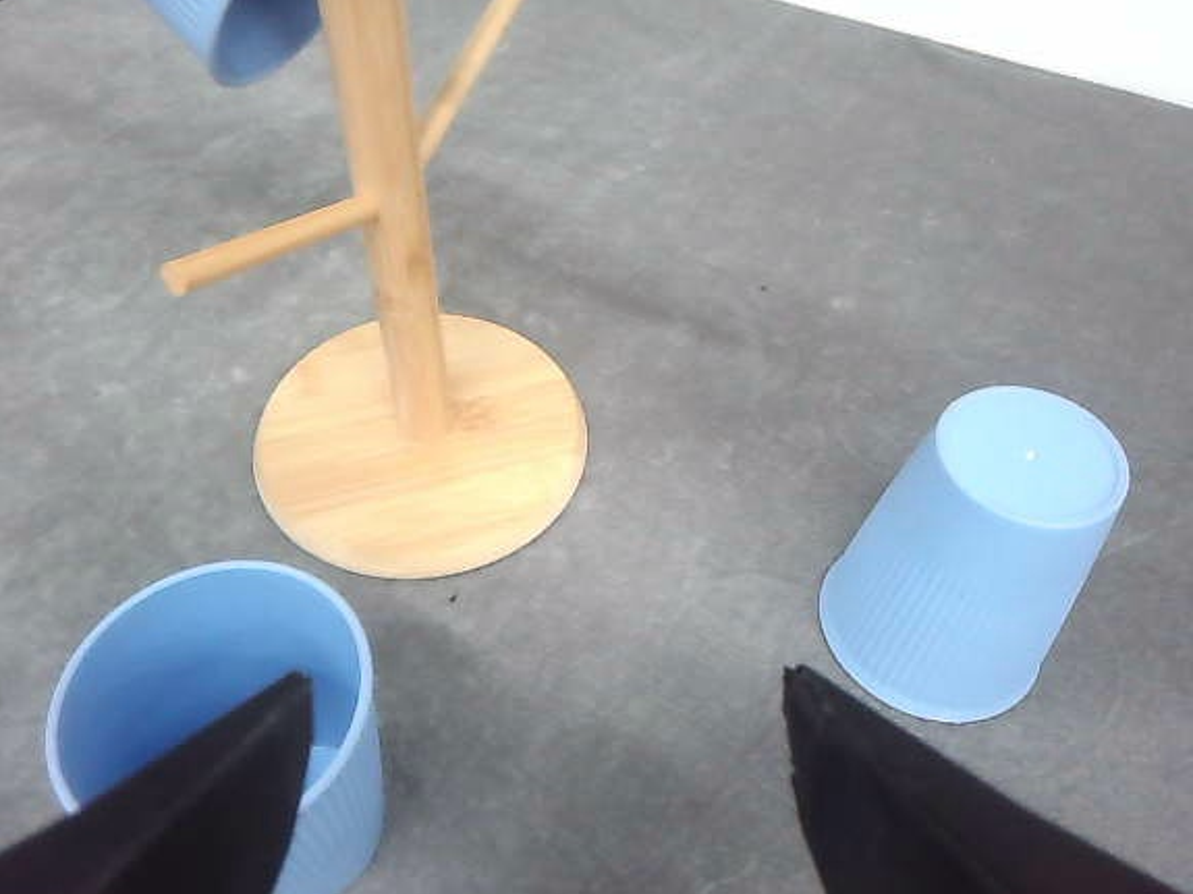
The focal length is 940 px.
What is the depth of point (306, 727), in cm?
12.0
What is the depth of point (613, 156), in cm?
57.4
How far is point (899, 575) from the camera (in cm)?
32.3
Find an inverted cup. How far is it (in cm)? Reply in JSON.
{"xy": [976, 552], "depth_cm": 29.3}
